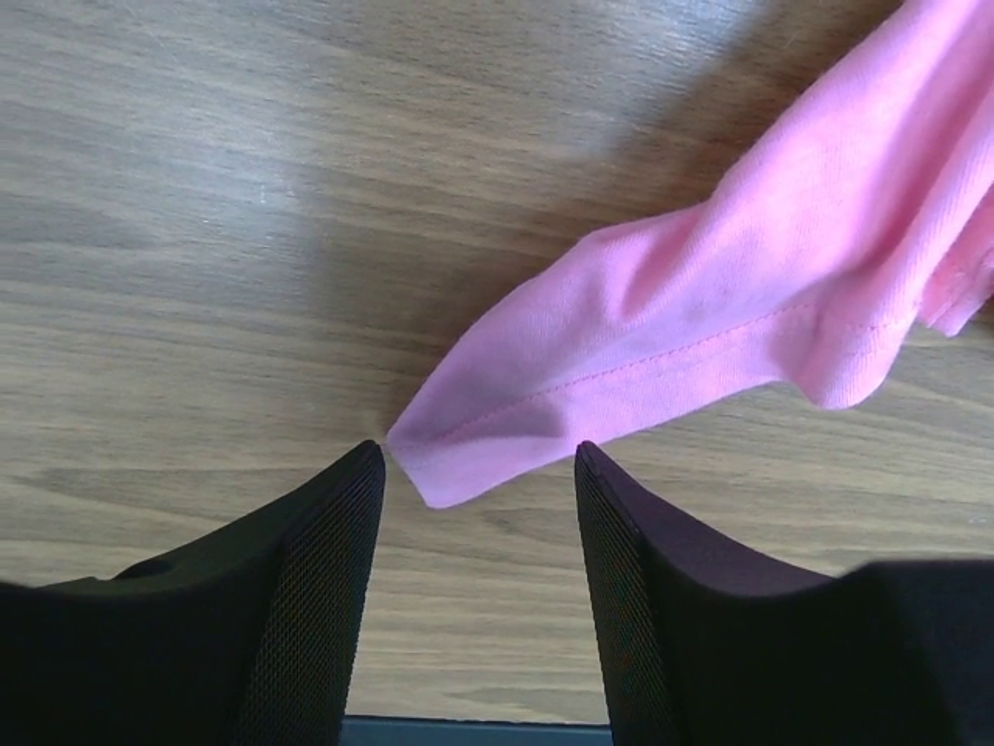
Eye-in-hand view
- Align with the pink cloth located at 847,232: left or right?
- Looks like right.
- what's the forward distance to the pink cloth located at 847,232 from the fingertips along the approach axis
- About 0.5 inches, forward only.
